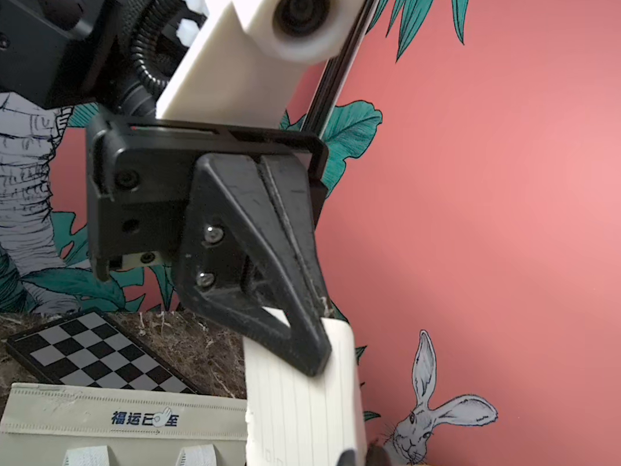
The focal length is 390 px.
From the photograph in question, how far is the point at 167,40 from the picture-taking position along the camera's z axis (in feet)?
0.673

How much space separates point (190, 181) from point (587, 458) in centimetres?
56.2

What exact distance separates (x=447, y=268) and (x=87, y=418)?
0.501 m

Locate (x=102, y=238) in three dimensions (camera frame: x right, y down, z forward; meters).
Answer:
(-0.077, 0.002, 0.159)

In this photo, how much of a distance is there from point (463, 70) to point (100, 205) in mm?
643

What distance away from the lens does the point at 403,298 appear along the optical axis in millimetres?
673

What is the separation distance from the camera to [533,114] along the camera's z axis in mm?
547

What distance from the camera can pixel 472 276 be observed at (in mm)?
585

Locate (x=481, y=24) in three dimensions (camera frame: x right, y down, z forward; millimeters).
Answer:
(286, -323, 626)

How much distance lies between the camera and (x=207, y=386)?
0.734 meters

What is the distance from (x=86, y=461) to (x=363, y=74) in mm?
737

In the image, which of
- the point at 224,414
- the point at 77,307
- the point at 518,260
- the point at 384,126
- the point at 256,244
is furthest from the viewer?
the point at 77,307

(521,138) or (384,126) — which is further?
(384,126)

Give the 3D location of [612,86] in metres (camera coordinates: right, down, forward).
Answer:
(0.402, -0.181, 0.476)

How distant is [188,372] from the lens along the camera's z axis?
2.447 feet

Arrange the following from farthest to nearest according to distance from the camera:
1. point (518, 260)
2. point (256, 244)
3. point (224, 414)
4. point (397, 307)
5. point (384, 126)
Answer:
point (384, 126) > point (397, 307) > point (518, 260) > point (224, 414) > point (256, 244)

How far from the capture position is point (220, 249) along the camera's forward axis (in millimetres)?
160

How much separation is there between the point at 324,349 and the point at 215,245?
6.0cm

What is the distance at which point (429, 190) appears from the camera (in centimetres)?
66.1

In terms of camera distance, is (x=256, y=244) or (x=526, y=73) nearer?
(x=256, y=244)

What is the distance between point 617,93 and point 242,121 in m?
0.540

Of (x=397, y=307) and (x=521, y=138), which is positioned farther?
(x=397, y=307)

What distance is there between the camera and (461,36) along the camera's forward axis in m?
0.652
